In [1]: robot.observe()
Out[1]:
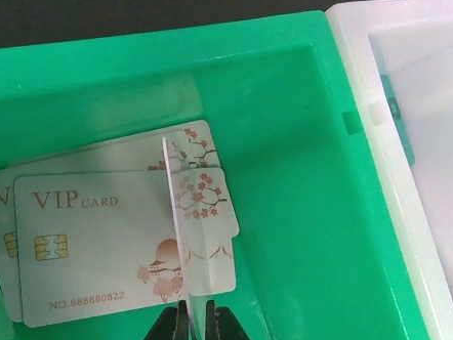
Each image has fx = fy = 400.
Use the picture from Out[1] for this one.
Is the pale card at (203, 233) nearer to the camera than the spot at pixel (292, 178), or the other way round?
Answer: spot at pixel (292, 178)
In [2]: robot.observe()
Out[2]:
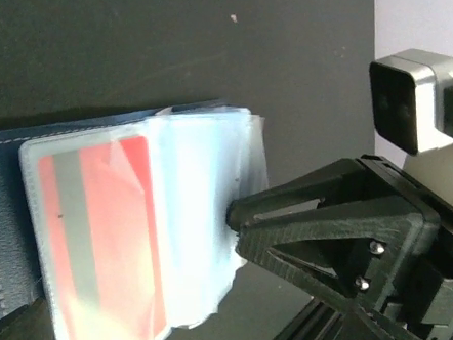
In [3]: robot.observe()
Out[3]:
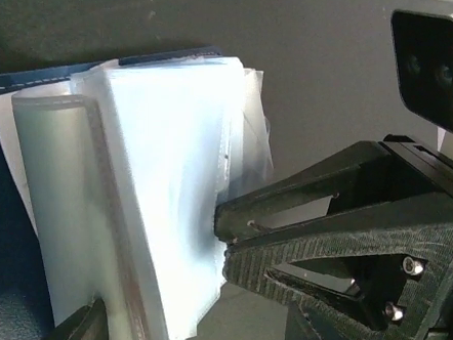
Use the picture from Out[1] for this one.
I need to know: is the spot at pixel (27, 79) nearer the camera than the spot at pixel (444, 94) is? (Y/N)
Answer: Y
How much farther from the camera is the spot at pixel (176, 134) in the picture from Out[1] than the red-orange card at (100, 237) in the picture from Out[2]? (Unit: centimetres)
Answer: 4
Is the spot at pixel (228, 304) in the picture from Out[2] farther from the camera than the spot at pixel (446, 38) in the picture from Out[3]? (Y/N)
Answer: Y
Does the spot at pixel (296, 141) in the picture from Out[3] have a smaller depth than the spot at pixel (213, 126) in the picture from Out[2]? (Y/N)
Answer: N
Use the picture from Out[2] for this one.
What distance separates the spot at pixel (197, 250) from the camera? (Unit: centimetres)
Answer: 19
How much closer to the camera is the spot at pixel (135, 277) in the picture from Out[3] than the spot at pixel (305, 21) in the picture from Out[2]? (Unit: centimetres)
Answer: 25
